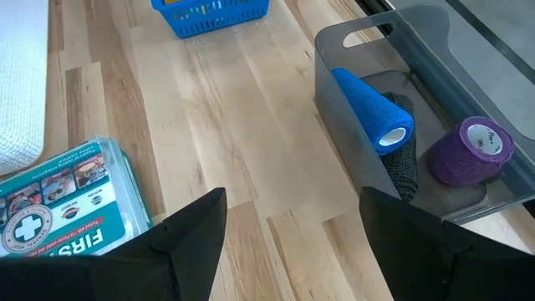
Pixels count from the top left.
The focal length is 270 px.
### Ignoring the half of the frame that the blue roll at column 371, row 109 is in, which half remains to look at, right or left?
left

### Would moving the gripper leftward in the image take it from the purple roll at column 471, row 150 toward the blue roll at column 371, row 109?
yes

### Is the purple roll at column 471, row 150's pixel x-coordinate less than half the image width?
no

